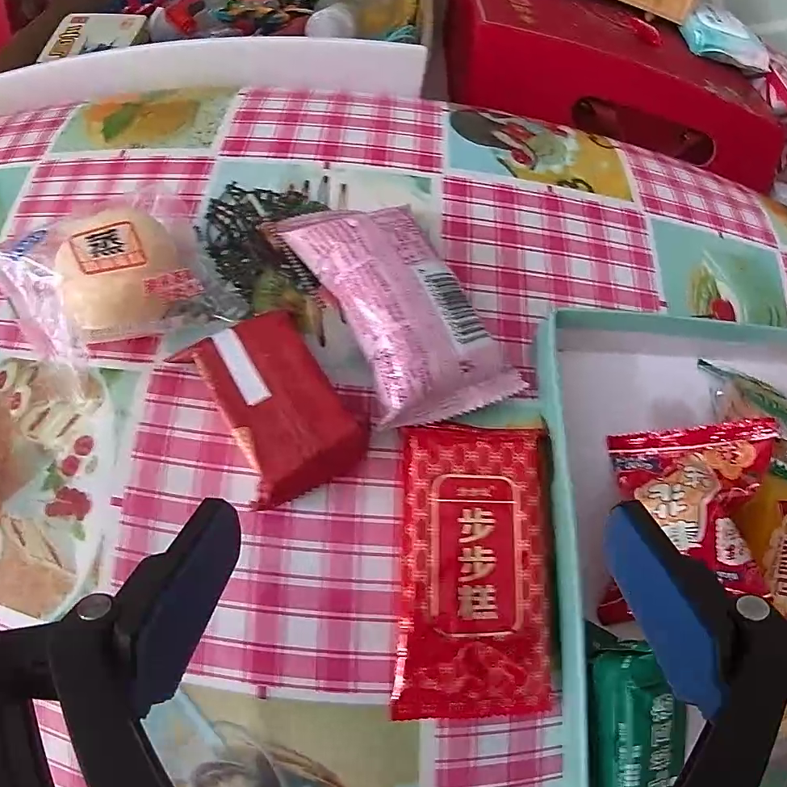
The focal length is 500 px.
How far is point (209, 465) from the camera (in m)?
0.176
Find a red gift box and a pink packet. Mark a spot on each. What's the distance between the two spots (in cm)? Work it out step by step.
Red gift box: pixel (552, 53), depth ≈ 31.5 cm
Pink packet: pixel (436, 363), depth ≈ 17.7 cm
Difference across the image ≈ 25.9 cm
Depth difference = 31.5 − 17.7 = 13.8 cm
Distance = √(difference across the image² + depth difference²) = √(25.9² + 13.8²) = 29.3 cm
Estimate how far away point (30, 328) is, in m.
0.145
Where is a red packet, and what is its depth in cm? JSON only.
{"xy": [471, 607], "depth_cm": 15.7}
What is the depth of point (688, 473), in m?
0.153
